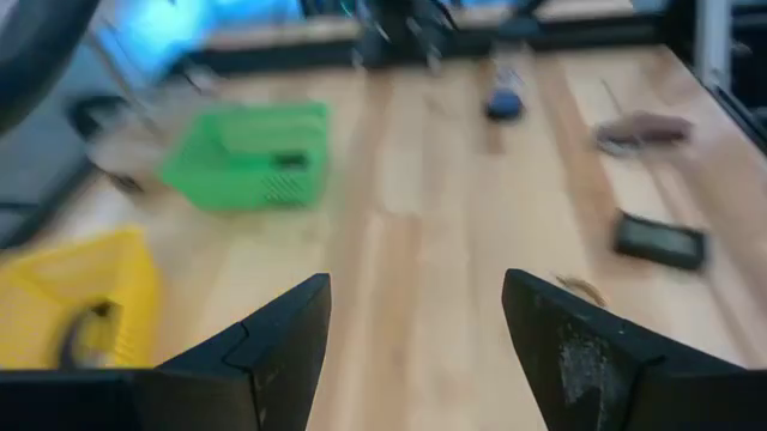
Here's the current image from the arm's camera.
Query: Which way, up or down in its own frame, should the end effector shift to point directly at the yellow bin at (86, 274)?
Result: down
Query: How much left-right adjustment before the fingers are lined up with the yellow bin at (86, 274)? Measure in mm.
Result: left 259 millimeters
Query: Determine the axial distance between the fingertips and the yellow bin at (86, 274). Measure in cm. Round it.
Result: 19 centimeters
